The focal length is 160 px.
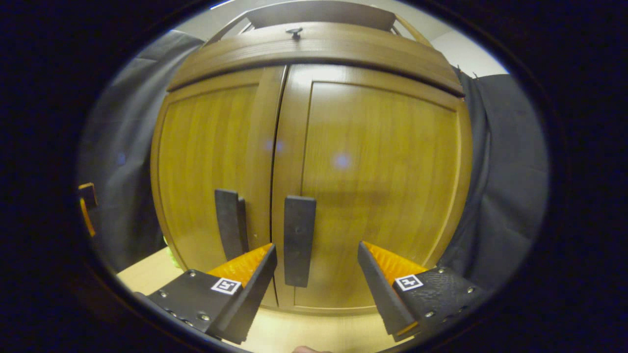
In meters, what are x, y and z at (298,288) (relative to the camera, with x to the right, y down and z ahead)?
(-0.026, 0.189, 0.187)

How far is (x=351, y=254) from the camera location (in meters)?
0.17

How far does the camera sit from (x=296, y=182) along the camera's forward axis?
152 mm

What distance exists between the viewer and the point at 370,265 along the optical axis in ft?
0.34

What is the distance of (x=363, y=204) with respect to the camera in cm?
15.5

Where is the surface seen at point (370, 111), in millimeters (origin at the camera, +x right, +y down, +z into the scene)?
(55, -77, 134)

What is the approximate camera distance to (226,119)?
0.482 ft

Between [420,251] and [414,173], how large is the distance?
0.14 metres

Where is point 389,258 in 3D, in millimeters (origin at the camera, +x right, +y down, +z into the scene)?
(61, 72, 103)

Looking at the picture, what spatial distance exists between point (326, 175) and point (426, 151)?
11.7 centimetres

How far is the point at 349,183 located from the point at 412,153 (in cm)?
7.9

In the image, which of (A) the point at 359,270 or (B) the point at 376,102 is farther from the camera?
(A) the point at 359,270

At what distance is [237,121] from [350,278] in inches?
10.71

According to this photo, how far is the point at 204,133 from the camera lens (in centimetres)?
15.1

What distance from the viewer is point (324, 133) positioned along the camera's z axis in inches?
5.55

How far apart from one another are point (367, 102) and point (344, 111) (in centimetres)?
2.7

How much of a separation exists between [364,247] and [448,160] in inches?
6.05

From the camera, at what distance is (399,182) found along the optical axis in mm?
149

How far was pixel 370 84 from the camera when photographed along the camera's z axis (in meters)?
0.13
